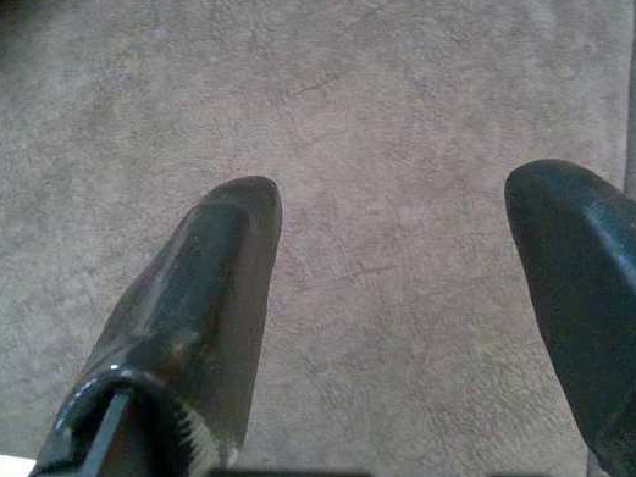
Q: Not the pixel distance, the real one: how far is pixel column 303, row 443 from pixel column 122, row 237?
A: 13.2 centimetres
Q: Find the bare seat cushion. Give the pixel, then the depth in centimeters.
A: column 399, row 45, 24.0 centimetres
Q: Need depth of pixel column 61, row 253 from the camera.
A: 24.2 centimetres
